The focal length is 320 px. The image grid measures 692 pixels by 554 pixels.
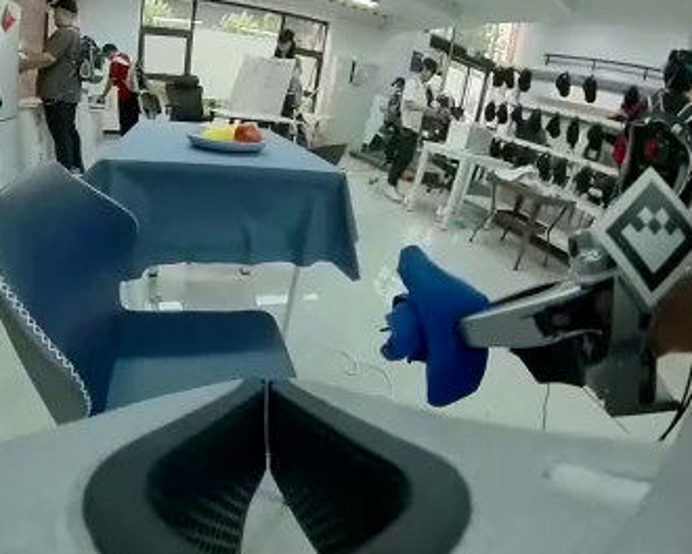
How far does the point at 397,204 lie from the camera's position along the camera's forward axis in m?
3.416

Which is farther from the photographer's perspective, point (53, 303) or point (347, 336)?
point (347, 336)

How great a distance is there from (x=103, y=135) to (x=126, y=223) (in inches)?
167.73

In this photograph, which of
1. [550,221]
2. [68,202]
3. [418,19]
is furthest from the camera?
[418,19]

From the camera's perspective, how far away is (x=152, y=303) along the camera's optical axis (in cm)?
122.4

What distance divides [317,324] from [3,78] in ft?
7.776

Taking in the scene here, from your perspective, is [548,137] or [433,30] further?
[433,30]

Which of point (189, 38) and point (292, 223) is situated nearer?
point (292, 223)

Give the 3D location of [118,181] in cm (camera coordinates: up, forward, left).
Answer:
(19.1, 51.9, 46.3)

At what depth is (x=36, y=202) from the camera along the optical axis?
28.7 cm

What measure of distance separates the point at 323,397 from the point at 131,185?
2.163 feet

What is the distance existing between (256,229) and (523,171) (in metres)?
2.666

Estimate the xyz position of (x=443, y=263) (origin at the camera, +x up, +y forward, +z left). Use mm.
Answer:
(92, 2383, -721)

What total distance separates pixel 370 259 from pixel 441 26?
461.2cm

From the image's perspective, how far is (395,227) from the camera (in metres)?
2.761

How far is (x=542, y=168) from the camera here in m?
3.078

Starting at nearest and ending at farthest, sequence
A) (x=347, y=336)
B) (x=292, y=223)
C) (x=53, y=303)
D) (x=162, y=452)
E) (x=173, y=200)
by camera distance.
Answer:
(x=162, y=452), (x=53, y=303), (x=173, y=200), (x=292, y=223), (x=347, y=336)

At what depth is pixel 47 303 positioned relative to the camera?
28.1cm

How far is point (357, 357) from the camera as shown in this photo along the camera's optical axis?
1.327 metres

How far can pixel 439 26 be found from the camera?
4251 mm

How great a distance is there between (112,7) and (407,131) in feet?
15.110

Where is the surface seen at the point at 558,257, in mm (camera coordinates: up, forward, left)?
(143, 3050, -2143)

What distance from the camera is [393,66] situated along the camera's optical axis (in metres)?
4.650
